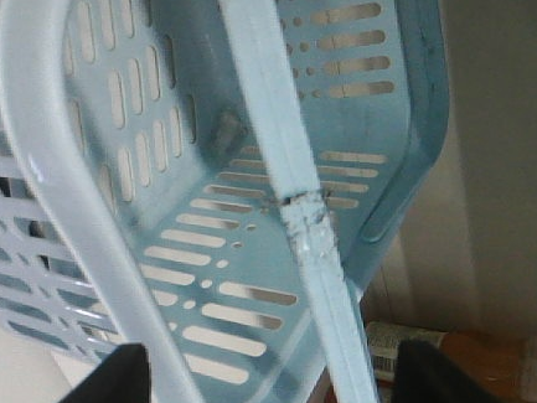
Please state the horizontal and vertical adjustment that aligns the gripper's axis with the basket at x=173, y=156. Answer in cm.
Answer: left by 6.3 centimeters / down by 3.0 centimeters
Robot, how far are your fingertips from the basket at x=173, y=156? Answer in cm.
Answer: 30.1 centimeters
